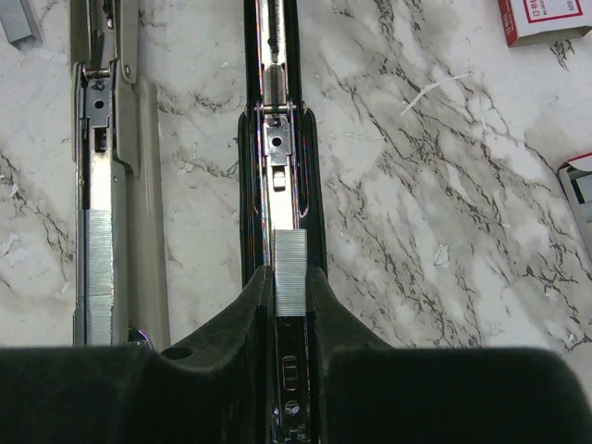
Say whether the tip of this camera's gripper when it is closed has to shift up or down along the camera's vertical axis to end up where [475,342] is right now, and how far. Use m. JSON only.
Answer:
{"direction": "down", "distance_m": 0.038}

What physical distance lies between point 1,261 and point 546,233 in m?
0.265

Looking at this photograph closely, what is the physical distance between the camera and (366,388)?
0.032m

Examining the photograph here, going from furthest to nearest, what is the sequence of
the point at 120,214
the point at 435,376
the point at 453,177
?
the point at 453,177
the point at 120,214
the point at 435,376

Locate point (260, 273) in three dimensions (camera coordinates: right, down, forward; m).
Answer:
(-0.012, 0.017, 0.134)

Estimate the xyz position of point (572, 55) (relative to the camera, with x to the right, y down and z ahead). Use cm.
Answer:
(14.1, -8.5, 19.9)

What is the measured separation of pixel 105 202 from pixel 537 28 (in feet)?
0.706

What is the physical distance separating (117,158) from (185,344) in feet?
0.397

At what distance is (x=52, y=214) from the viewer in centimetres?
19.8

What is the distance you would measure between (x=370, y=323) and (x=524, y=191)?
9.9 centimetres

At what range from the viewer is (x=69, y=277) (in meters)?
0.195

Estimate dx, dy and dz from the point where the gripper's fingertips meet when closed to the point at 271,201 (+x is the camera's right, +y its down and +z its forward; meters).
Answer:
(-0.010, -0.028, 0.018)

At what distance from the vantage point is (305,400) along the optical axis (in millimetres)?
151

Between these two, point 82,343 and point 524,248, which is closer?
point 82,343

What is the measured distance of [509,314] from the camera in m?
0.188

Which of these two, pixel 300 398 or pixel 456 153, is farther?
pixel 456 153

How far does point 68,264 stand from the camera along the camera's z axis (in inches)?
7.70

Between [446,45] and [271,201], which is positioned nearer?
[271,201]

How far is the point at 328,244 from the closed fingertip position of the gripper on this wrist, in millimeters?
47

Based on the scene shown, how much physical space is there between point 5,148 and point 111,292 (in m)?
0.102

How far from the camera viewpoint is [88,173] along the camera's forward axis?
0.172m

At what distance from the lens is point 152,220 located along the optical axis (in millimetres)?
189

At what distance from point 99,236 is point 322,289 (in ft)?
0.341

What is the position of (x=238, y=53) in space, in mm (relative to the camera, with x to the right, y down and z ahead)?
(-29, -85, 203)

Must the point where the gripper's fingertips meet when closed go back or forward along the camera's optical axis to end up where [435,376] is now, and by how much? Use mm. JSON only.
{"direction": "back", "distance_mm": 117}

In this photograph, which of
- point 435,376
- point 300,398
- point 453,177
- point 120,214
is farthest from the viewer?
point 453,177

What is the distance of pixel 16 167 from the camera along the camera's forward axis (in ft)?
0.659
